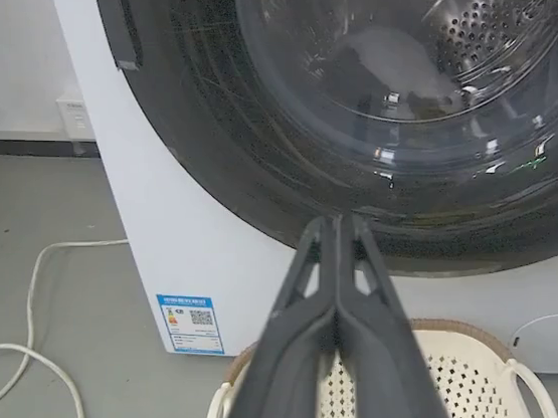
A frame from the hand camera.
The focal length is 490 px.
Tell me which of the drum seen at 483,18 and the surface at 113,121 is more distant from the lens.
That would be the surface at 113,121.

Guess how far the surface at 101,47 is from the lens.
The surface at 101,47 sits about 43.4 centimetres away.

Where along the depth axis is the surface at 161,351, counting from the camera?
The surface at 161,351 sits about 73.5 centimetres away.

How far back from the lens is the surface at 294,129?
That's 45.1 centimetres.

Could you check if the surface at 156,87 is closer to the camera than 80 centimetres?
Yes.

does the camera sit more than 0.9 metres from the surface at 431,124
No.

